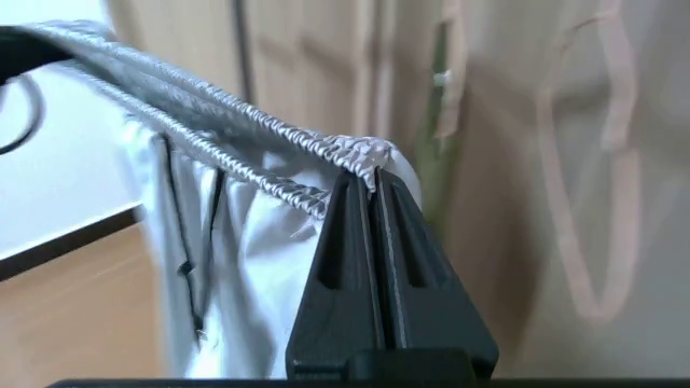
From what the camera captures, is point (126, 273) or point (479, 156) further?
point (126, 273)

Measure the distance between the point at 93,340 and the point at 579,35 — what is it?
1.543 metres

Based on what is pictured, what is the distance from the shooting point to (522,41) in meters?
0.483

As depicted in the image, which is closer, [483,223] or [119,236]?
[483,223]

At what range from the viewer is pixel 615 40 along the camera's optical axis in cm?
42.5

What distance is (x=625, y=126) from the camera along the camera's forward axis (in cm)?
45.8

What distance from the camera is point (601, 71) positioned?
44.7 cm

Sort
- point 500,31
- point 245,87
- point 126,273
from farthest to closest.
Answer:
point 126,273 > point 245,87 > point 500,31

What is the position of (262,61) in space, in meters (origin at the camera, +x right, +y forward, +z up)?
(-0.175, 0.752, 0.282)

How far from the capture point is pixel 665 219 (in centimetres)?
47.9

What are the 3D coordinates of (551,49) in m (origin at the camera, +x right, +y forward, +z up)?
(0.279, 0.468, 0.194)

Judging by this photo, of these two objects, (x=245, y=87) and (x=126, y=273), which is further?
(x=126, y=273)

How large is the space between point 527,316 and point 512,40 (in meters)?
0.519

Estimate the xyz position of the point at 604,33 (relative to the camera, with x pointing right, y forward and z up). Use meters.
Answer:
(0.320, 0.428, 0.196)

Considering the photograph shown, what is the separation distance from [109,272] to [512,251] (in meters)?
1.523

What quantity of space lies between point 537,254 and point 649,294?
0.529 ft

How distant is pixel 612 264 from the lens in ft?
1.809

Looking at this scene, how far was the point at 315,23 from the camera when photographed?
2.051ft

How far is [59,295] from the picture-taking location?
1.354 m

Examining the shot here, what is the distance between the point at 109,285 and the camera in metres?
1.381

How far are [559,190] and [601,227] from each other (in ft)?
0.272

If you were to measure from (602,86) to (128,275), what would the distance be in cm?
162.0

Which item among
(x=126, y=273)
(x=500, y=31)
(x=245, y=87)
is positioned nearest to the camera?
(x=500, y=31)
